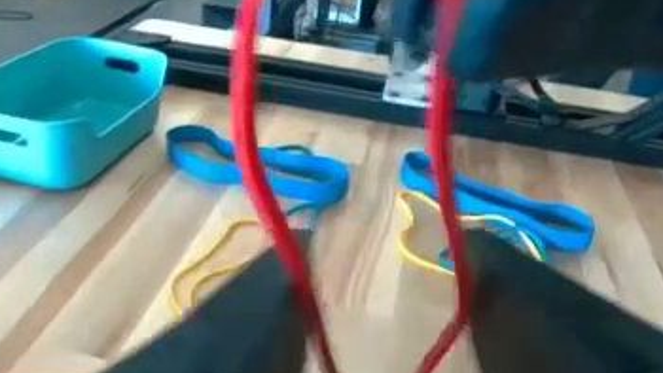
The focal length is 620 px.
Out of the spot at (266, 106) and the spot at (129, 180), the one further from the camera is the spot at (266, 106).
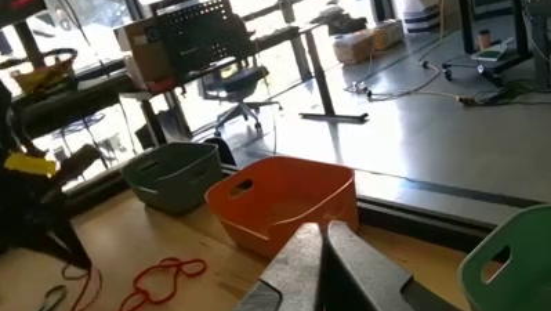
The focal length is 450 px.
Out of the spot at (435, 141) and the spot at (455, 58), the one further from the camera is the spot at (455, 58).
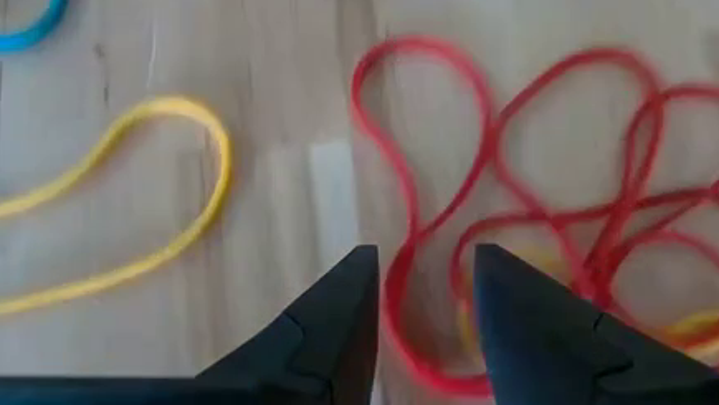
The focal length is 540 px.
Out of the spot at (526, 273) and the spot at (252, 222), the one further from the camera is the spot at (252, 222).
